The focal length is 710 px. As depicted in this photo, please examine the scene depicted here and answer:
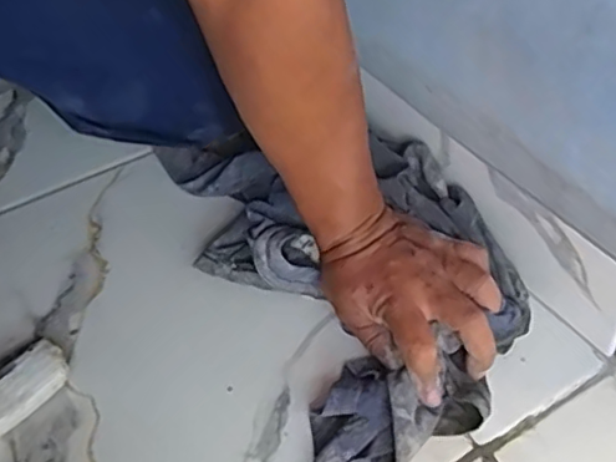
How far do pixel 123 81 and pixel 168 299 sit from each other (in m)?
0.177

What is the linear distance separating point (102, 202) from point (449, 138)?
0.311 metres

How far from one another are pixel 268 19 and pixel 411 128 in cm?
22.2

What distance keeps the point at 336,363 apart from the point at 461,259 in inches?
4.53

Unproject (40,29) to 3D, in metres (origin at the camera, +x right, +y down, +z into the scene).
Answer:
(-0.172, -0.132, 0.473)

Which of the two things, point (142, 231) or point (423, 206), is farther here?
point (142, 231)

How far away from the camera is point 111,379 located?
530 millimetres

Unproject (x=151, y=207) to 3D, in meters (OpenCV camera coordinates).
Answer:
(-0.136, -0.022, 0.644)

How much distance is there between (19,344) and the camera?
0.552 meters

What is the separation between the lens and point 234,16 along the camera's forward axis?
1.231 feet

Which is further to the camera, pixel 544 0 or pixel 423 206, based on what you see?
pixel 423 206

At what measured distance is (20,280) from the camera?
1.964ft

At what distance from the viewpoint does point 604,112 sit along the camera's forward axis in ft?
1.255

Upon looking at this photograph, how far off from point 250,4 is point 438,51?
174 millimetres

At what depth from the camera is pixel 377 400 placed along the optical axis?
0.470 m

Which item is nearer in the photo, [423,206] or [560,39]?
[560,39]

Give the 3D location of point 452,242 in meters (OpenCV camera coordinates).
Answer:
(0.107, 0.008, 0.513)

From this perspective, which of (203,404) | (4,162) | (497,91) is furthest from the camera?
(4,162)

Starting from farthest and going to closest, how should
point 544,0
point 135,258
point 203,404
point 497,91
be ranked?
point 135,258 → point 203,404 → point 497,91 → point 544,0

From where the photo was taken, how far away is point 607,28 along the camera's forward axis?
0.352 m

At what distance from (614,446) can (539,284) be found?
119mm

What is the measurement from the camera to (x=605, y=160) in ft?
1.310

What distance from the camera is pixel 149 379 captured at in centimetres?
52.8
